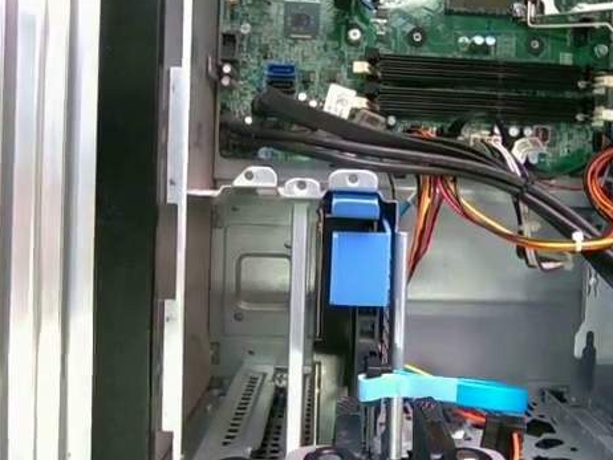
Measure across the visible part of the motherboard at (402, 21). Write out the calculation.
Actual span: about 24.4 cm
Edge pixels: (220, 14), (610, 30)
Span in the image = sqrt((610 - 220)^2 + (30 - 14)^2) = 390 px
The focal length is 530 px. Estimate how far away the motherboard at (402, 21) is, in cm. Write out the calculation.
Depth = focal length * actual span / span in the image = 530 * 24.4 / 390 = 33.2 cm
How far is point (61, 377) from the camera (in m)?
0.34
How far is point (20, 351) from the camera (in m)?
0.33
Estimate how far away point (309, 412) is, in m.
0.19
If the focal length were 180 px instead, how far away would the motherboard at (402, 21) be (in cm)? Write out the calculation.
Depth = focal length * actual span / span in the image = 180 * 24.4 / 390 = 11.3 cm
